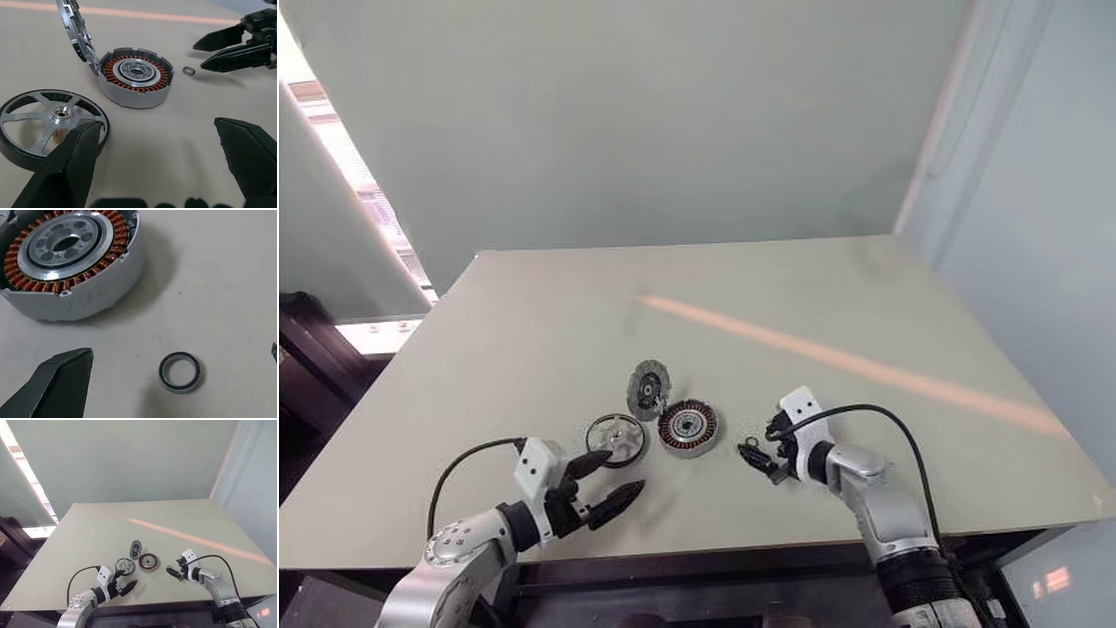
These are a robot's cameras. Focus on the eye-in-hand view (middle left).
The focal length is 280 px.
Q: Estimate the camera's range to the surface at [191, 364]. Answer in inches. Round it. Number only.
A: 5
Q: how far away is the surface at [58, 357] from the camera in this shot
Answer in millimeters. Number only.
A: 88
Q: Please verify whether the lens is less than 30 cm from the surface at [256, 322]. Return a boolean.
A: true
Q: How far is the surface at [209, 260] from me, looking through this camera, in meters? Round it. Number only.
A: 0.17
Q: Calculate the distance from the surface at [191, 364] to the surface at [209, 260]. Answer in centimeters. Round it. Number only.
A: 7
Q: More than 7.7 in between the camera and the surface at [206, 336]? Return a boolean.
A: false
